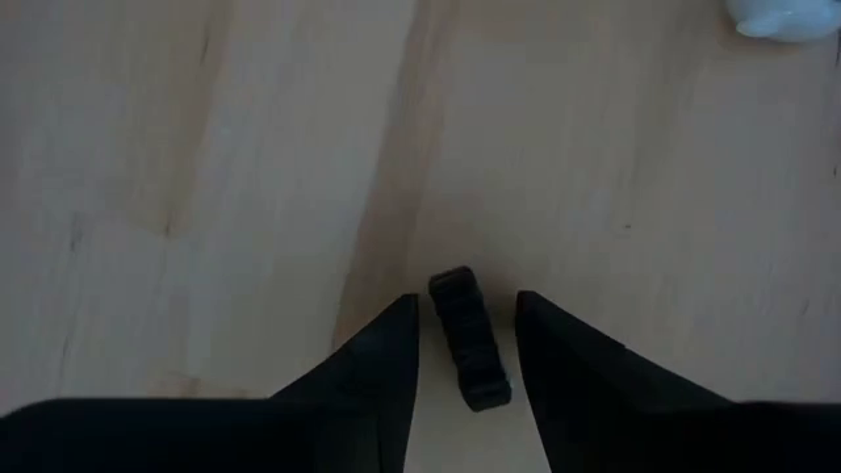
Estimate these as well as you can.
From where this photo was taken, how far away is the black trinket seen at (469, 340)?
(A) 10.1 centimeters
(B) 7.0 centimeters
A
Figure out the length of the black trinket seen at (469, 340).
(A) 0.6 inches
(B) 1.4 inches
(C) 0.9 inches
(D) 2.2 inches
B
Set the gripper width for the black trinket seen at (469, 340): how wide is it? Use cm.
1.1 centimeters.
